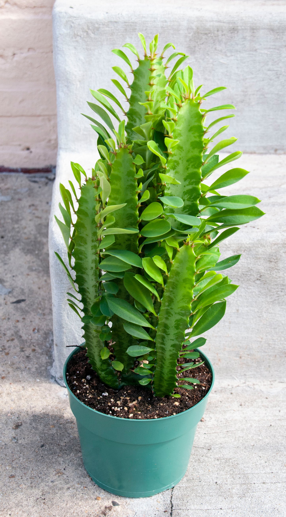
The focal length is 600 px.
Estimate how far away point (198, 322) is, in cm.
62.7
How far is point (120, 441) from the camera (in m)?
0.62
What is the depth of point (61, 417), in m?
0.80
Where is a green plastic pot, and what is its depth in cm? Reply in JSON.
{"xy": [136, 446], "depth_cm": 63.1}
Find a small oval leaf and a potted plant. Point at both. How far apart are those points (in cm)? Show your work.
Small oval leaf: at (155, 228), depth ≈ 56.2 cm
Potted plant: at (149, 273), depth ≈ 56.2 cm
Offset across the image ≈ 4.3 cm
Depth offset = 56.2 - 56.2 = 0.0 cm
Distance = sqrt(offset across the image^2 + depth offset^2) = sqrt(4.3^2 + 0.0^2) = 4.3 cm
